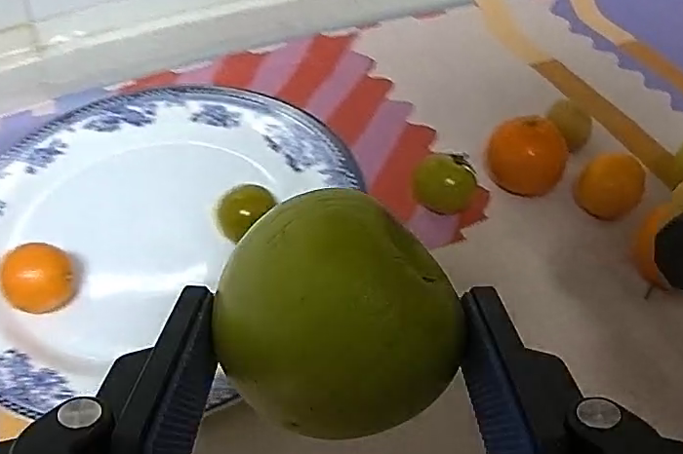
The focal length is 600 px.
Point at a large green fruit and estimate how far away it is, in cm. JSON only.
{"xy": [336, 319], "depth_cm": 9.7}
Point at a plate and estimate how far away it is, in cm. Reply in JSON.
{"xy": [119, 182], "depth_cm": 30.3}
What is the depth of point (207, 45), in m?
0.378
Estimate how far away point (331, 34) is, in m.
0.402
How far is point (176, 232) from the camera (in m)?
0.276
